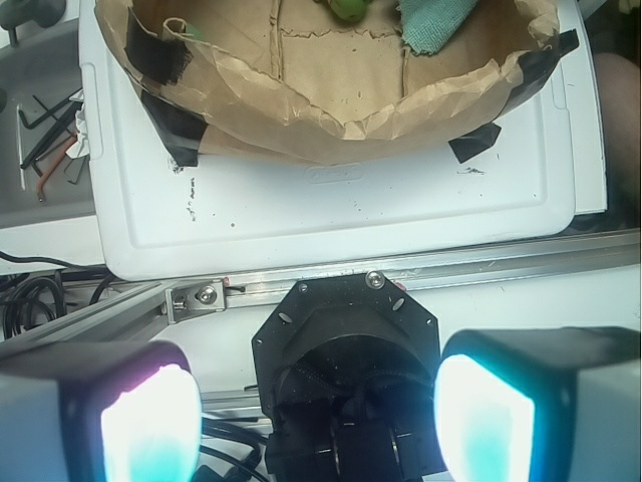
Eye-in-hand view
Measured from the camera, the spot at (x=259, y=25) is 27cm away.
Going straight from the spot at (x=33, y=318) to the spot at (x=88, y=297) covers 8cm.
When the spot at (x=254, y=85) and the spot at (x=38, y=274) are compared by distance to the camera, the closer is the spot at (x=254, y=85).
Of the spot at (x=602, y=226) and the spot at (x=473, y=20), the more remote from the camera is the spot at (x=602, y=226).
